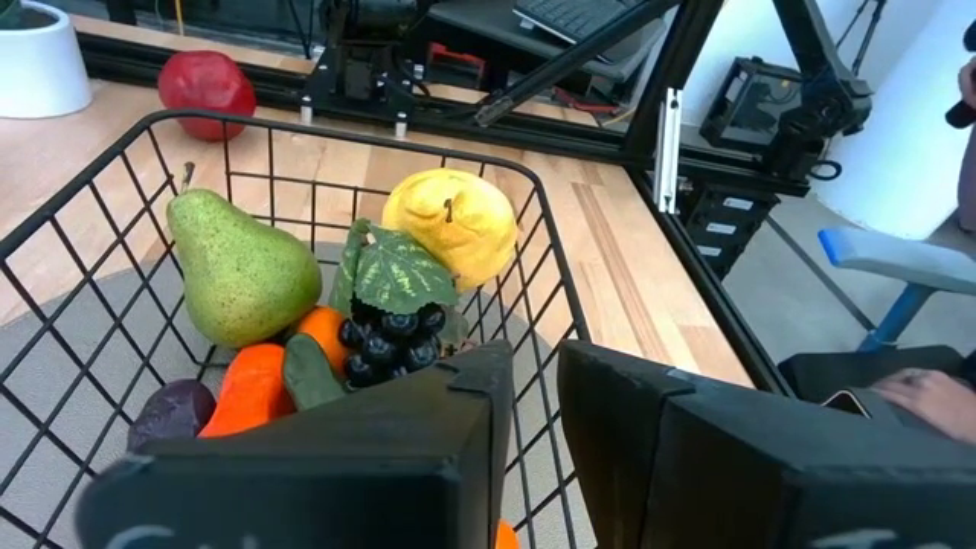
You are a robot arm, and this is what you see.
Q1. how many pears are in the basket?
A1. there's one pear in the basket.

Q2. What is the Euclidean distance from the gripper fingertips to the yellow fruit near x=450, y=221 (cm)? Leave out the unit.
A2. 15.9

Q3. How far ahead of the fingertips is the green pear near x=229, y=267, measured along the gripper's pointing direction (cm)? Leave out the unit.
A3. 13.9

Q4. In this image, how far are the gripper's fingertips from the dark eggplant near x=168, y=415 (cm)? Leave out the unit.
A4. 20.1

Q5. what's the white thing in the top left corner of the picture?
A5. a white plant pot

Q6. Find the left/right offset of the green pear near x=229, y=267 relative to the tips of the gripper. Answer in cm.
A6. left: 14.4

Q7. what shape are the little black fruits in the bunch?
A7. they're small and round, like little balls.

